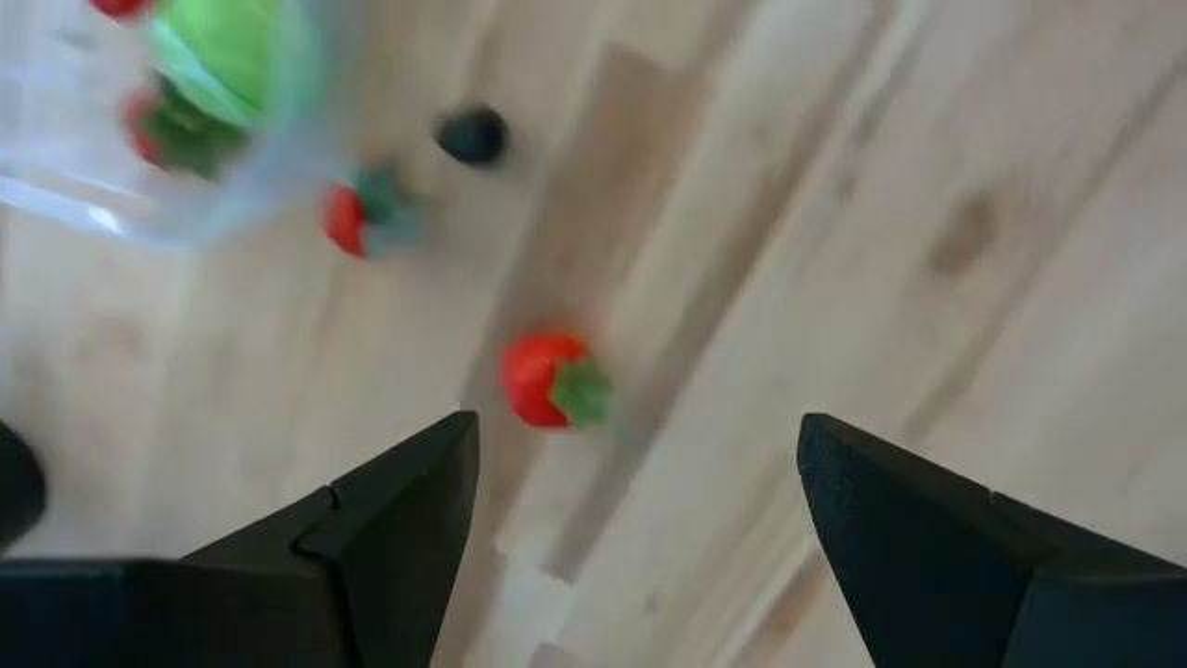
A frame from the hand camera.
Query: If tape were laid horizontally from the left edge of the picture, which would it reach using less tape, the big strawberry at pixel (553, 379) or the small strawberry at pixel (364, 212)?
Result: the small strawberry
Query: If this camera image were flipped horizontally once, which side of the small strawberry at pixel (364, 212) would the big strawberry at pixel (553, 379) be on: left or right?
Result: left
